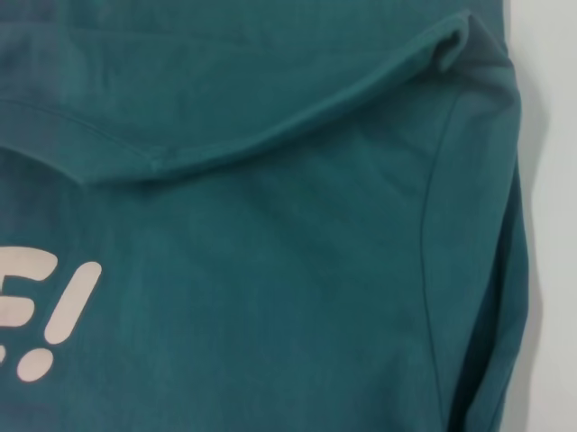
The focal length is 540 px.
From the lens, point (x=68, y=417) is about 21 cm away.
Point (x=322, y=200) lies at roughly 24 cm from the camera.
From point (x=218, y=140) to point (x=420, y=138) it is 9 cm.
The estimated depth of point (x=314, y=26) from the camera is 28 cm.
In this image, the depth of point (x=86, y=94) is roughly 27 cm.
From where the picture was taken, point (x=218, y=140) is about 25 cm away.
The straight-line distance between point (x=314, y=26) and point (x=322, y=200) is 10 cm.
